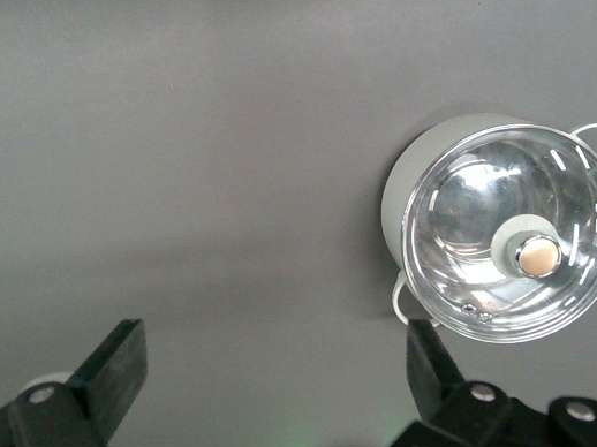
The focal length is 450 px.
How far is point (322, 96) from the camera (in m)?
0.578
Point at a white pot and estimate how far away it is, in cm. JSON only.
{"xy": [414, 187], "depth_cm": 47.4}
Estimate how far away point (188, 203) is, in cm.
60.7
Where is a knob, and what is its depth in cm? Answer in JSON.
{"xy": [535, 254], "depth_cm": 42.3}
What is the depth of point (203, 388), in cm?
66.3
